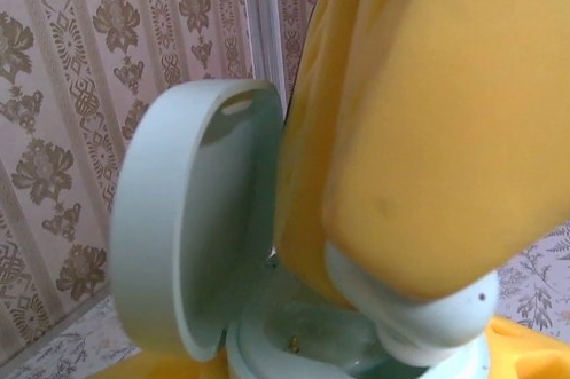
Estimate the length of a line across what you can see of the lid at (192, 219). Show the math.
Real size ≈ 3.6 cm
Edges: (181, 352), (204, 80)
Size in the image = sqrt((204 - 181)^2 + (352 - 80)^2) = 273 px
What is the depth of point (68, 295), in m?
0.53
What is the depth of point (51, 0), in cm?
45.9
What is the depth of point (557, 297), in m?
0.51
